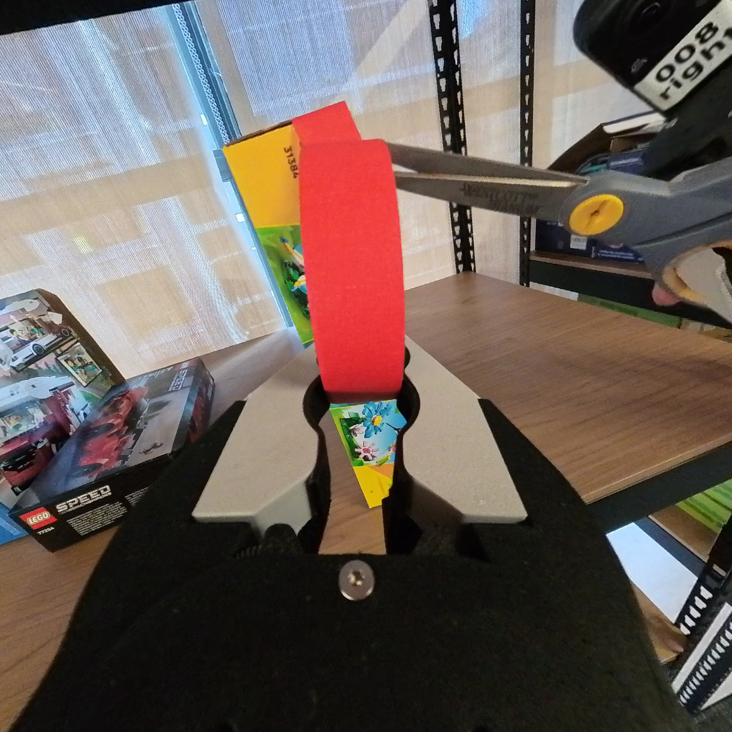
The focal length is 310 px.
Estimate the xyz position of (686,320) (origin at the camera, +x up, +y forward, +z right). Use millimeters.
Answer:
(75, 499, 521)

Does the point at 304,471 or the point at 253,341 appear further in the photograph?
the point at 253,341

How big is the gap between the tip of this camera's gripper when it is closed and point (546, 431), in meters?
0.23

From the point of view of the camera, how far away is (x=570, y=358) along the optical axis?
0.37 metres

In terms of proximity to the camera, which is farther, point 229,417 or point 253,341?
point 253,341

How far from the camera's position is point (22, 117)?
486mm

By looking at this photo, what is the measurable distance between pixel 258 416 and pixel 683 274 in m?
0.18

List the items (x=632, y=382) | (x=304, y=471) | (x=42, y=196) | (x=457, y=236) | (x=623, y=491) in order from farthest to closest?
(x=457, y=236), (x=42, y=196), (x=632, y=382), (x=623, y=491), (x=304, y=471)

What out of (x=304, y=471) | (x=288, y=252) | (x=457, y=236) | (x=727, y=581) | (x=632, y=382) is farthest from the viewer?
(x=457, y=236)

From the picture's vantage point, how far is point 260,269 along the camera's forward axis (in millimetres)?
671

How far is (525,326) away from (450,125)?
0.47 m

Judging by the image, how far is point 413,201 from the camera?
2.254 ft

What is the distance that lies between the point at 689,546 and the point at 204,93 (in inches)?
49.00

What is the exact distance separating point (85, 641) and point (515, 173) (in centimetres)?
17.1

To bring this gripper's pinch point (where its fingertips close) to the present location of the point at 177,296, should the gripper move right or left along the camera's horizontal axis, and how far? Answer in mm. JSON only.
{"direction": "left", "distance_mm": 400}

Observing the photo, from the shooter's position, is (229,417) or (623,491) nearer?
(229,417)

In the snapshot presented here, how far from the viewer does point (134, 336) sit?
26.03 inches

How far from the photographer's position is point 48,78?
47.4 centimetres

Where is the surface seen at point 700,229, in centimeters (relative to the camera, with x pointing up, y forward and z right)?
(5.1, 11.4, 12.4)

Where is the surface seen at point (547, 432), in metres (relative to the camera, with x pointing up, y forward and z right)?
(-0.062, 0.286, 0.169)

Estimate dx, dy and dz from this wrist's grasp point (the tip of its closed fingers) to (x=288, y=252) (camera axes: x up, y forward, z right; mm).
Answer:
(45, 9, -40)

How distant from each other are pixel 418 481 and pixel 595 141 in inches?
30.83

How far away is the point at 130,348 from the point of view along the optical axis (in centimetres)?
66.9

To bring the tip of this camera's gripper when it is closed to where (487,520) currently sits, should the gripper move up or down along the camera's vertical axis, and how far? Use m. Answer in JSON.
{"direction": "down", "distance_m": 0.046}

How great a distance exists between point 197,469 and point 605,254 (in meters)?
0.78

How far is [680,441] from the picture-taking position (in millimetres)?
246

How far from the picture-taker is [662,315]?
542 millimetres
